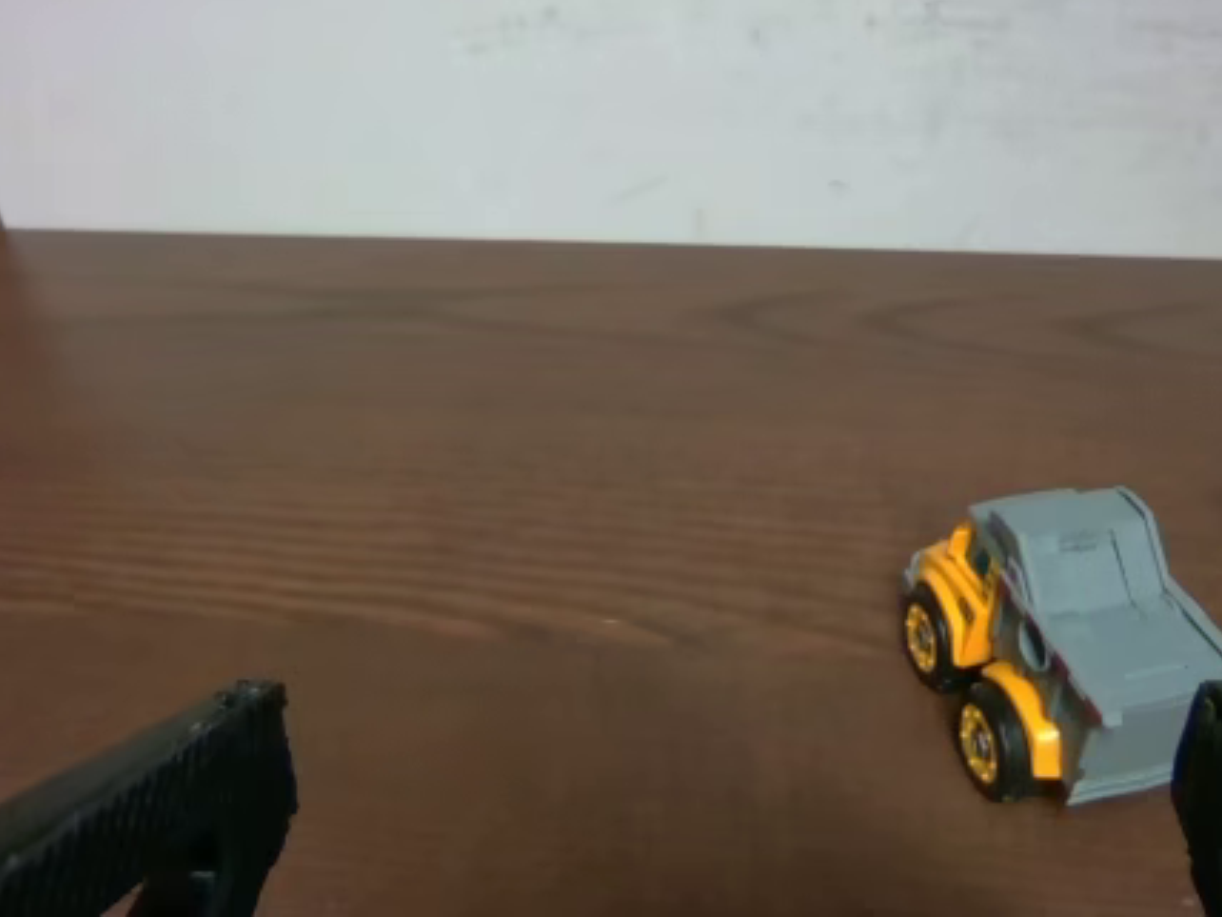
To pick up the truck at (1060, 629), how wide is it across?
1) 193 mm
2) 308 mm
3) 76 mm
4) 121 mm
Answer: 3) 76 mm
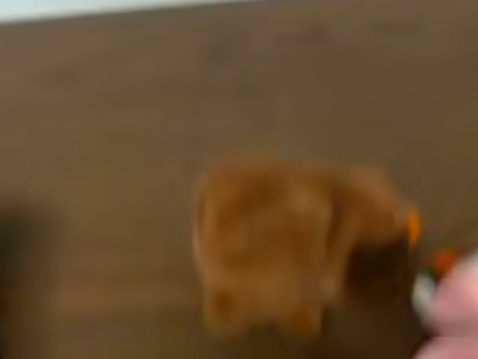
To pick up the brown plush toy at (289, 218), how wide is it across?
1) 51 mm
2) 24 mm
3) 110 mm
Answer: 3) 110 mm
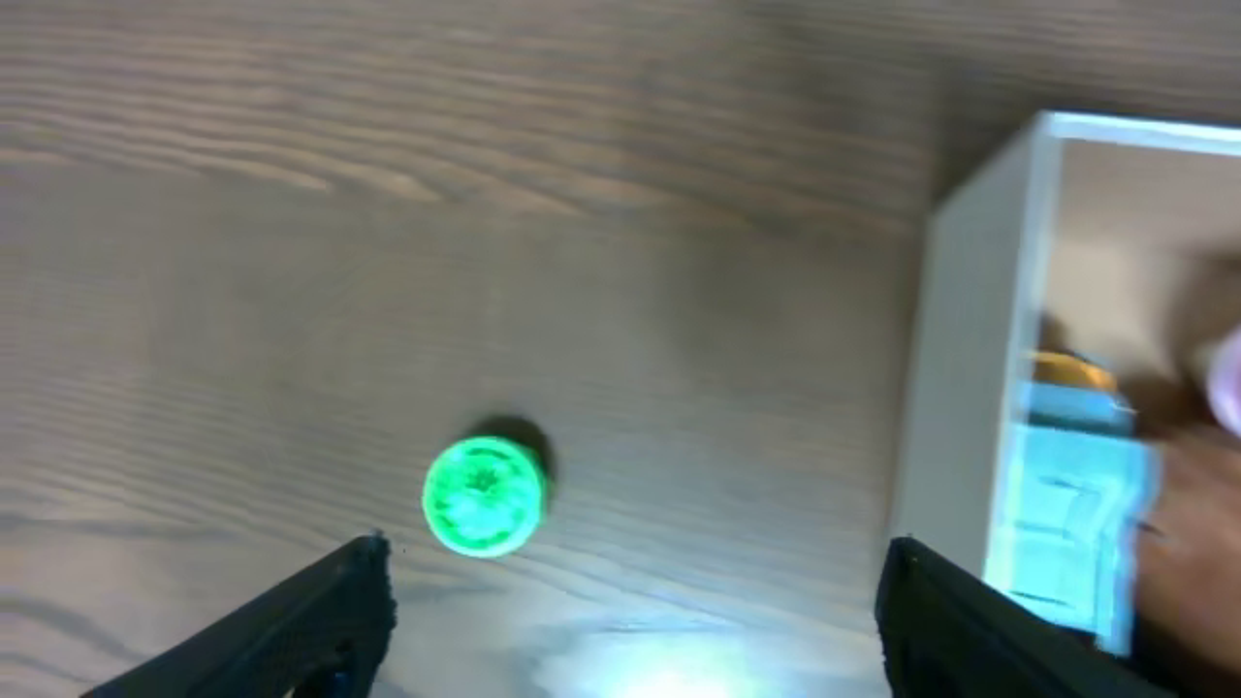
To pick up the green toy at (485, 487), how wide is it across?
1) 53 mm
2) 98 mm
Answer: 1) 53 mm
